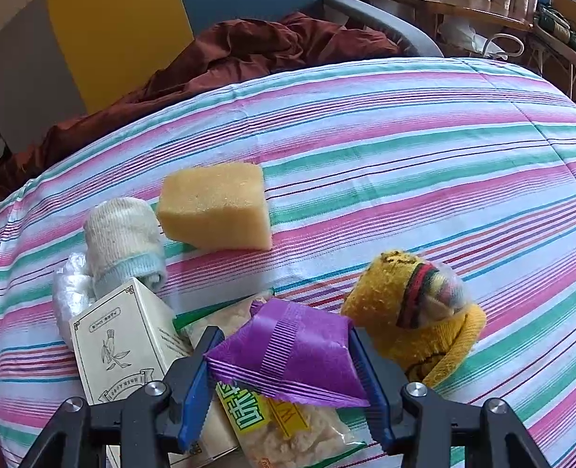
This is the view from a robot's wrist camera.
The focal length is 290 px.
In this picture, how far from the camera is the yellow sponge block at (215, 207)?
14.8 cm
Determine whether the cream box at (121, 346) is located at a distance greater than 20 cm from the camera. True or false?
False
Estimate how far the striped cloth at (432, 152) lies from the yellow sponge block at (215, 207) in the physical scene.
18.8 cm
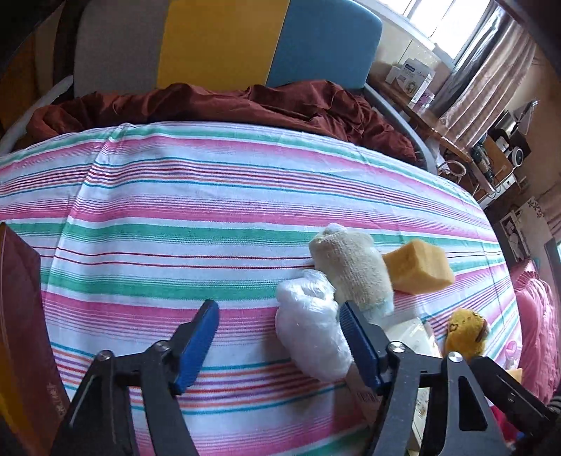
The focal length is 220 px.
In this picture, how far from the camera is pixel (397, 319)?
17.7 cm
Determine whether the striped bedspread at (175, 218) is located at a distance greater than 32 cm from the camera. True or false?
False
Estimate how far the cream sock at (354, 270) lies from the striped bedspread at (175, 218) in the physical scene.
14.1 cm
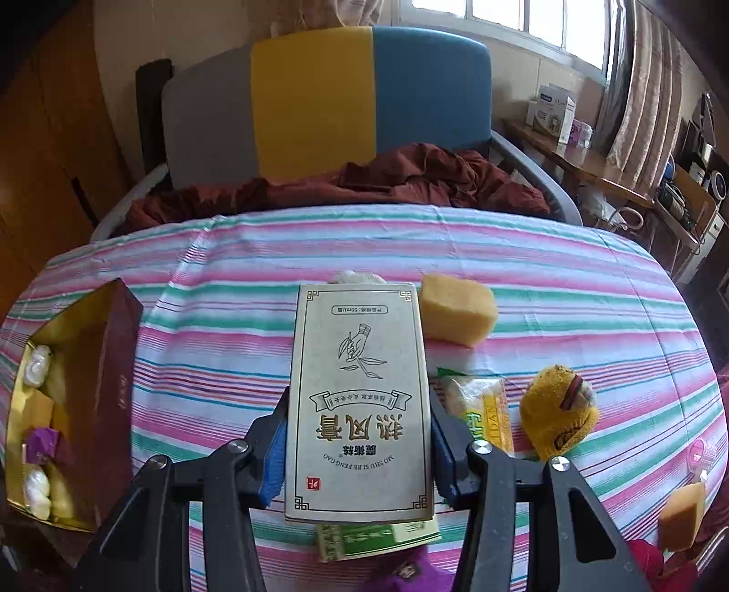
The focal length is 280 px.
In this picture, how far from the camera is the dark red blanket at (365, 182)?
48.4 cm
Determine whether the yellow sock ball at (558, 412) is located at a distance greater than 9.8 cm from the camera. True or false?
True
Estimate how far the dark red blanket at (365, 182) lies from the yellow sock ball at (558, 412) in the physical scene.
47.9 cm
